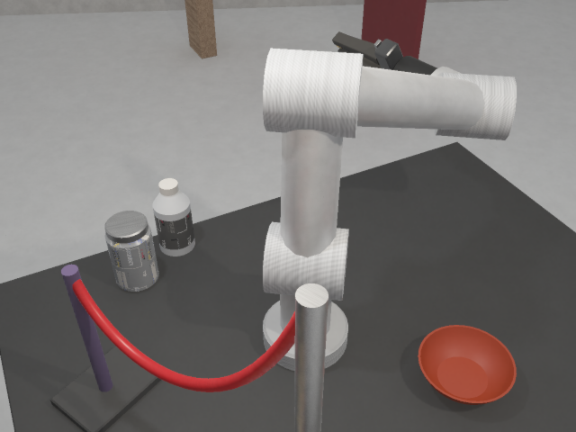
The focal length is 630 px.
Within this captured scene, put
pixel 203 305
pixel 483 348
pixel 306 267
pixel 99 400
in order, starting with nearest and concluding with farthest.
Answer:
1. pixel 306 267
2. pixel 99 400
3. pixel 483 348
4. pixel 203 305

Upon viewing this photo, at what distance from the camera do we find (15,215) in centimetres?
227.6

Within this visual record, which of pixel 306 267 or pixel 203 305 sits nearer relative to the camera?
pixel 306 267

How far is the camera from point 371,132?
8.855 ft

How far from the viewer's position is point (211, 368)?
0.882m

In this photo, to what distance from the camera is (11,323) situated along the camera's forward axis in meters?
0.946

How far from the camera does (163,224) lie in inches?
40.01

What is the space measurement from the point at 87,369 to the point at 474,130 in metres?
0.639

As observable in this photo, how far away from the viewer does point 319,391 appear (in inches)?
19.71

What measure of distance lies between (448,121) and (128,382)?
55.5cm

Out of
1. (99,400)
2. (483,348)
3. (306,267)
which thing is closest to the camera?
(306,267)

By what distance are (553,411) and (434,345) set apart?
0.171m

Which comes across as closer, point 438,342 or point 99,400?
point 99,400

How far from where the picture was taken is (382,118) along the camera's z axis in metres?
0.752

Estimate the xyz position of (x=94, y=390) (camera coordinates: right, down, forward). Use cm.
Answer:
(-25.6, 23.1, 83.7)

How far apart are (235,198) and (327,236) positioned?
5.254ft

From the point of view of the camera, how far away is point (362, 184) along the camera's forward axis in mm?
1213

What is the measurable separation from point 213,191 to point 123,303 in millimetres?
1426

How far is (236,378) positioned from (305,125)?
10.94 inches

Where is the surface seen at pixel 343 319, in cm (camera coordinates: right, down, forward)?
(7.9, 14.9, 90.4)

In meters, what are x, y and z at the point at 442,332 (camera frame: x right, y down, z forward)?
(0.218, 0.165, 0.890)

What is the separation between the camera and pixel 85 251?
2127 millimetres
